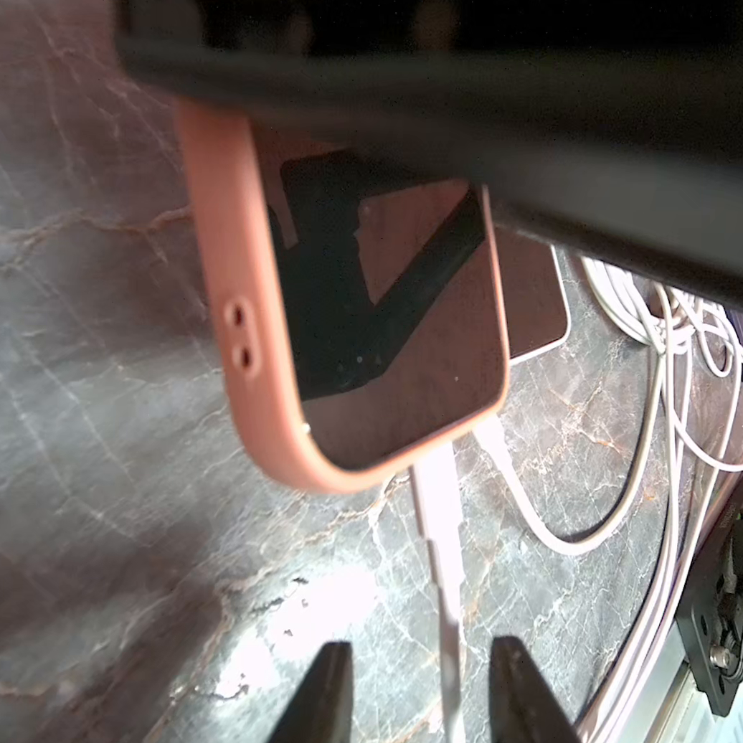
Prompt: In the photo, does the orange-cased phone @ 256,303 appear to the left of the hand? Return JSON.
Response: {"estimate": true}

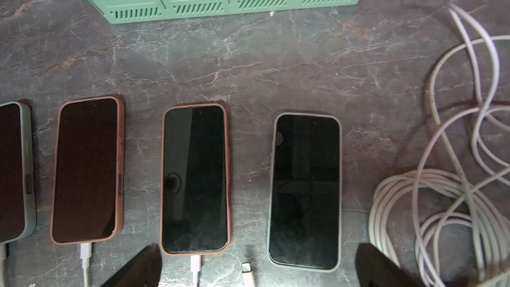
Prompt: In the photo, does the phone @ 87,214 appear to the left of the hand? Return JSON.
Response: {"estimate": true}

